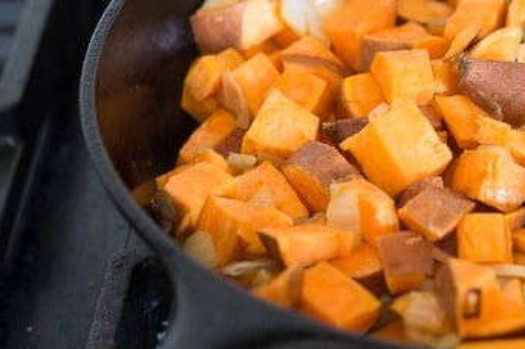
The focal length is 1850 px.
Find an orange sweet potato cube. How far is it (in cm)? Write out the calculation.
Location: (398, 147)
Endpoints: (340, 146), (452, 152)
Apparent size = √((452 − 340)² + (152 − 146)²) = 112 px
Real size ≈ 3.4 cm
Depth = focal length × real size / apparent size = 1850 × 3.4 / 112 = 56.2 cm
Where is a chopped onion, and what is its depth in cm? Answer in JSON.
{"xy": [306, 6], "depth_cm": 63.6}
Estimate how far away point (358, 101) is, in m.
0.592
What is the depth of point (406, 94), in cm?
58.3
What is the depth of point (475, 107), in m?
0.583
